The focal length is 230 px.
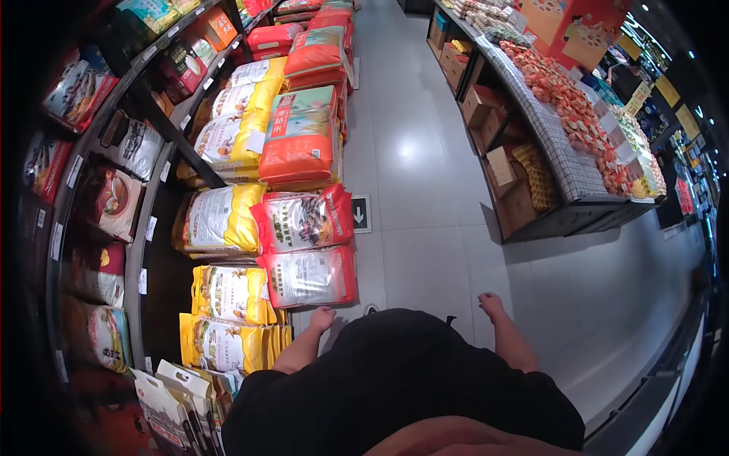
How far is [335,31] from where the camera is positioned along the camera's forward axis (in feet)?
4.000

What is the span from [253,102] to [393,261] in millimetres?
1476

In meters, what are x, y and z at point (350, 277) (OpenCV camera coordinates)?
(-0.144, 0.249, 1.203)

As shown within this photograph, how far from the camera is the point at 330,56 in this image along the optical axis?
1.126 metres

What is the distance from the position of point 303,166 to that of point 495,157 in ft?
4.500

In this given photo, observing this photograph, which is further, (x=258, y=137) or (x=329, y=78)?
(x=329, y=78)

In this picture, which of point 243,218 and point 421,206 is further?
point 421,206

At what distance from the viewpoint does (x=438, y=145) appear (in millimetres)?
2046

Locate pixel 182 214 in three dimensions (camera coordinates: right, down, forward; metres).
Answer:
(-1.245, -0.095, 1.096)

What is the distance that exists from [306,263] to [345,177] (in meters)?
0.938

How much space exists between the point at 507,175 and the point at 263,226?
1.639 metres

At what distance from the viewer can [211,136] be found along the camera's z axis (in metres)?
1.067

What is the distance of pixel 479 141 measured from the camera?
1976mm

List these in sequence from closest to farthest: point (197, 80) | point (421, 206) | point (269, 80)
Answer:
point (197, 80), point (269, 80), point (421, 206)

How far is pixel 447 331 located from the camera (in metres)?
0.418

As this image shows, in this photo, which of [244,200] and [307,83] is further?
[307,83]

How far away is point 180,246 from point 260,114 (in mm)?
960

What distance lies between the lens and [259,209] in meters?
1.111

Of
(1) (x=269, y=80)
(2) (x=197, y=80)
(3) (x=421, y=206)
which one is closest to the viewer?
(2) (x=197, y=80)

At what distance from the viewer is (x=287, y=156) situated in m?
1.019

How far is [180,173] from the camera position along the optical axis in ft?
3.347

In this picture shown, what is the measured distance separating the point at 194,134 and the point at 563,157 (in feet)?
7.393

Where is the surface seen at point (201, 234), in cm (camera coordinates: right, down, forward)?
(-101.3, 2.7, 105.8)
